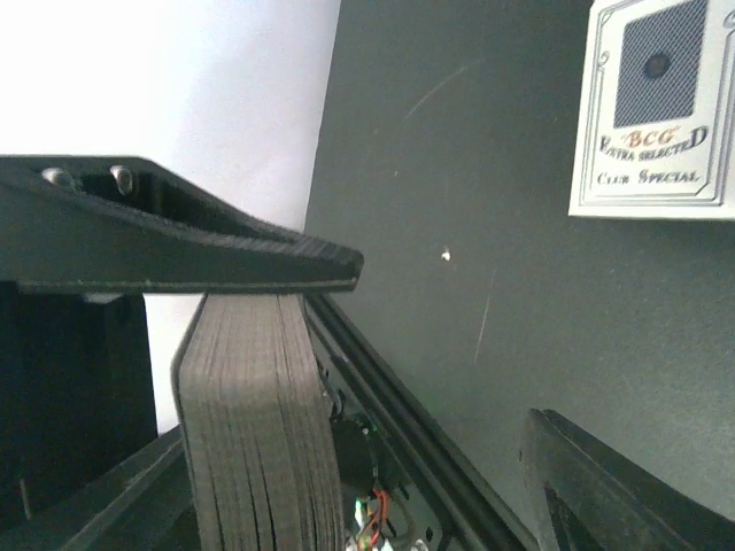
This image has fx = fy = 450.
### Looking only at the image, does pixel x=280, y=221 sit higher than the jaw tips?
yes

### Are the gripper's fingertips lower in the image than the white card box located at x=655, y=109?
yes

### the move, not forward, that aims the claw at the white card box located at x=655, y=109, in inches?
right: 4.1 inches, then up: 2.2 inches

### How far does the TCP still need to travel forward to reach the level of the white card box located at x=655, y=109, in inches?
4.2 inches

